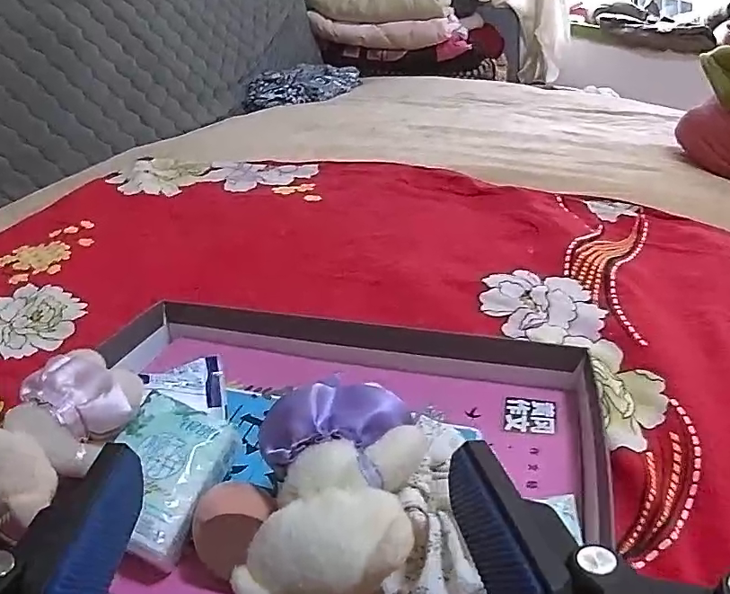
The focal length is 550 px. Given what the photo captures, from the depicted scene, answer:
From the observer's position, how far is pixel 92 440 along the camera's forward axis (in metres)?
0.238

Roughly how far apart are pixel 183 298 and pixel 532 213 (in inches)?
14.09

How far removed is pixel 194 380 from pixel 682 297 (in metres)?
0.401

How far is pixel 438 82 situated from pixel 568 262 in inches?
50.78

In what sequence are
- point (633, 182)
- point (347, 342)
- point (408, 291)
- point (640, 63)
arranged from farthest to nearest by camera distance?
point (640, 63), point (633, 182), point (408, 291), point (347, 342)

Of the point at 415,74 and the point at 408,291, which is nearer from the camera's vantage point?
the point at 408,291

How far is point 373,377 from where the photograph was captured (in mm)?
353

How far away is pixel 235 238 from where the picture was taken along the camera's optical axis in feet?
1.785

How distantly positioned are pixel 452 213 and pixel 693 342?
0.287 meters

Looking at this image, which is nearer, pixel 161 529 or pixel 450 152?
pixel 161 529

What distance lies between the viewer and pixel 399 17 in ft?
5.620

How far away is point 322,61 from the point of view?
1.863 metres

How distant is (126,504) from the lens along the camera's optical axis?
0.332 ft

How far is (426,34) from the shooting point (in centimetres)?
170.7

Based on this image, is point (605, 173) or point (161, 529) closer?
point (161, 529)

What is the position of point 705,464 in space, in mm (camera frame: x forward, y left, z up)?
(262, -198, -93)

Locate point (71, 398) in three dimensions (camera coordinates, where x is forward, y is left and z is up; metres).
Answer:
(0.233, 0.139, -0.049)

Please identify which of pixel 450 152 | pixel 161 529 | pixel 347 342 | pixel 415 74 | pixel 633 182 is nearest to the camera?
pixel 161 529

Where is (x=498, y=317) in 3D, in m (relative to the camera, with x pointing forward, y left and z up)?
(0.411, -0.102, -0.015)

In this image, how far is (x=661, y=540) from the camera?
8.78 inches

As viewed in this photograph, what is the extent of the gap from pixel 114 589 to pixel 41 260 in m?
0.400

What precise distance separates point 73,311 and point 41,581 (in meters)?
0.397

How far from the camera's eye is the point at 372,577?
154mm
